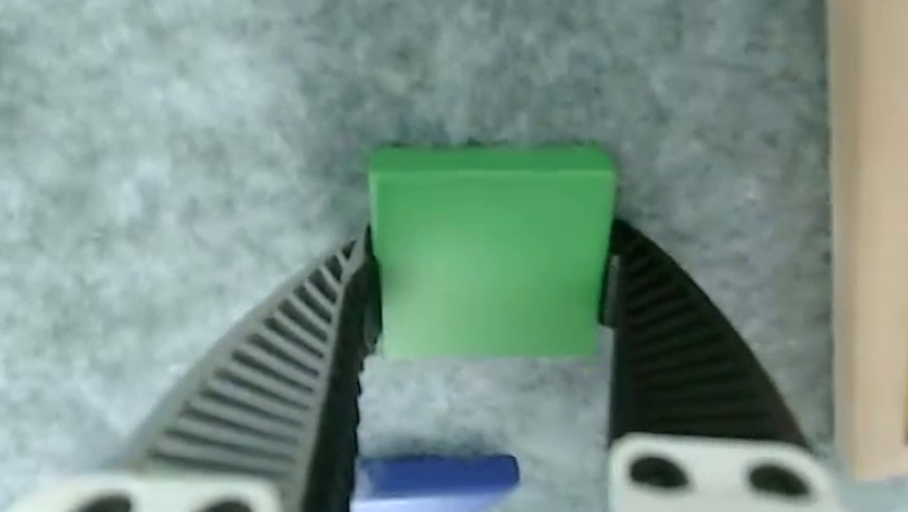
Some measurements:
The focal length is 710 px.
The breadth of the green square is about 1.4 inches.
